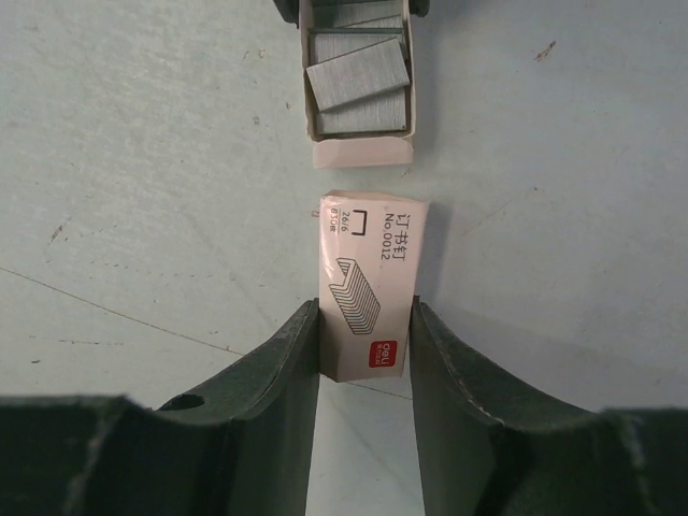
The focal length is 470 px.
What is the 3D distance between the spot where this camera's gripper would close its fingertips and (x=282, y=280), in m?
0.029

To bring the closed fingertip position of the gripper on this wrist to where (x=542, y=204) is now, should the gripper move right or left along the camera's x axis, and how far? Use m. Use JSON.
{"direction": "right", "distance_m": 0.056}

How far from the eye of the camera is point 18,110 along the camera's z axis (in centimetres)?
14.9

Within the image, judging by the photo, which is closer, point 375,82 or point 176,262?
point 375,82

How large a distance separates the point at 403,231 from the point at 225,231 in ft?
0.199

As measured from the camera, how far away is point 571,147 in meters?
0.139

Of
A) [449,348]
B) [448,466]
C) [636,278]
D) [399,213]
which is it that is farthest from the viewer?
[636,278]

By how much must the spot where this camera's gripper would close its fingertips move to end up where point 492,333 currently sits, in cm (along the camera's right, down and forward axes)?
(4.4, 0.9, 0.4)

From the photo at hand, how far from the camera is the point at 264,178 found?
0.485 feet

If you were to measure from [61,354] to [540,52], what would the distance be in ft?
0.610

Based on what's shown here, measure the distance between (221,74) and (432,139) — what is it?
0.067 m

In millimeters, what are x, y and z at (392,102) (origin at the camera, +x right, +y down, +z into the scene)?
(14, -44, 132)

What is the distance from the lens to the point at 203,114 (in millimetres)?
145

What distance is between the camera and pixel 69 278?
0.160 metres

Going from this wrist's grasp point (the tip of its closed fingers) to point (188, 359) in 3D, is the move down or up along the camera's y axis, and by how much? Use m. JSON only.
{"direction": "down", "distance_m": 0.018}

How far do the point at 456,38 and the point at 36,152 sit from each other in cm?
13.5

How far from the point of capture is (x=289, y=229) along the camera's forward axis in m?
0.151

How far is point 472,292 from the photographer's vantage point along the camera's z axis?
0.496 ft

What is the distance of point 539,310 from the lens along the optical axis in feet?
0.495

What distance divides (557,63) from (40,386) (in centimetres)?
20.4

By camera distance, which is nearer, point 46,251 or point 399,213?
point 399,213

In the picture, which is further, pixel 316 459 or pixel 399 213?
pixel 316 459

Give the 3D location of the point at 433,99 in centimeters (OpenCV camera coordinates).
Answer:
(2.7, -4.8, 13.9)

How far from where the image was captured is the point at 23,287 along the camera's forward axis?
6.37 inches

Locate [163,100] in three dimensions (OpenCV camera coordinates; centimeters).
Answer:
(-5.5, -4.8, 14.5)

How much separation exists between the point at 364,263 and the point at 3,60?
12.7 centimetres

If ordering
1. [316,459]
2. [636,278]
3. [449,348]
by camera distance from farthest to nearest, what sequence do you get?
[316,459], [636,278], [449,348]
